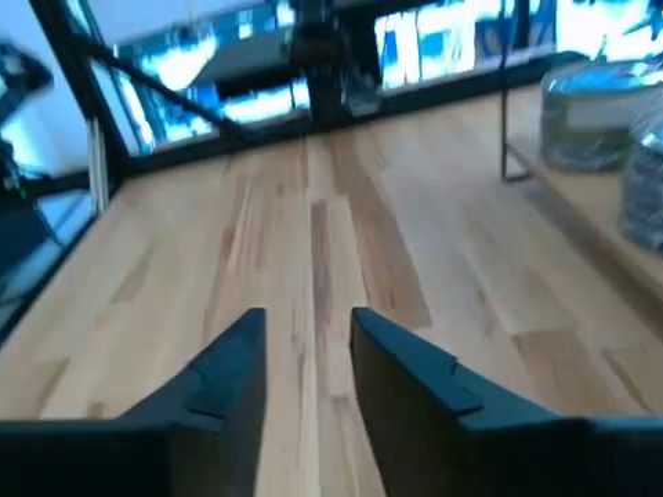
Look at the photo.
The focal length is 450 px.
| the green-labelled tuna tin at (600, 94) forward separation from fingertips along the gripper's axis (mm) | 247 |
| the green-labelled tuna tin at (600, 94) lateral side vs the fingertips | right |
